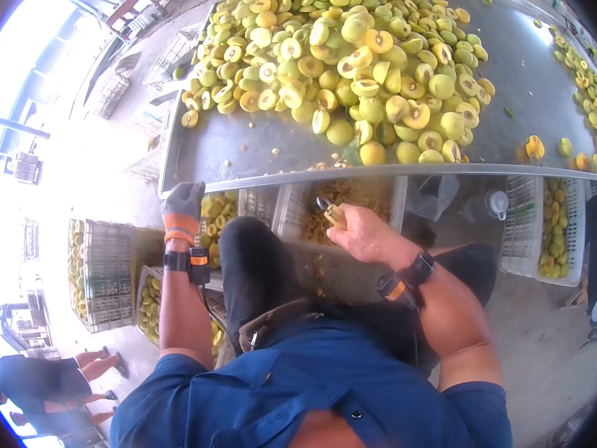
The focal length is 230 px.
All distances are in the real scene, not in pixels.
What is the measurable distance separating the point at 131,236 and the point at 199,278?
0.732 metres

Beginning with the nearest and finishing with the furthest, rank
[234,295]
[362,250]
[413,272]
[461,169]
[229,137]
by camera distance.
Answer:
[413,272] → [362,250] → [461,169] → [234,295] → [229,137]

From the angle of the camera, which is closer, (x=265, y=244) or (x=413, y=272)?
(x=413, y=272)

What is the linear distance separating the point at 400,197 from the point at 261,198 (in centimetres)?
50.2

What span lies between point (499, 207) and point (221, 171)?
0.873 m

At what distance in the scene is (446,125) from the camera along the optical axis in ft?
1.242

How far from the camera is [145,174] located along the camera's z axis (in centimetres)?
112.6

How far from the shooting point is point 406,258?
311 millimetres

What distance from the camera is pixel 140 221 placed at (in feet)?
3.977

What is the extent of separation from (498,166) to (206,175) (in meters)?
0.769

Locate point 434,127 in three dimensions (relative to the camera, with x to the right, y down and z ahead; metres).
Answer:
(0.301, -0.212, 0.412)

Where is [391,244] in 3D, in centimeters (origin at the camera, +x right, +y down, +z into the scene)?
(13.8, 3.0, 32.3)

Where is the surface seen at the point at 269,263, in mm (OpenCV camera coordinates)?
(-63, 88, 505)

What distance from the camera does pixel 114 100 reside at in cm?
166.9

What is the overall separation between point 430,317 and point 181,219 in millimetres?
460

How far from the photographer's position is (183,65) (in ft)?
2.388

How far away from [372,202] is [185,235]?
0.659 m

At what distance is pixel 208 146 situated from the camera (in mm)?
623

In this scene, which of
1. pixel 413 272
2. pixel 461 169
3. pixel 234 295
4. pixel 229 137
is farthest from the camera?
pixel 229 137

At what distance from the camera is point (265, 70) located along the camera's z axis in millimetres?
517

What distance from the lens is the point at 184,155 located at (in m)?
0.648

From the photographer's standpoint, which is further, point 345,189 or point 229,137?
point 345,189
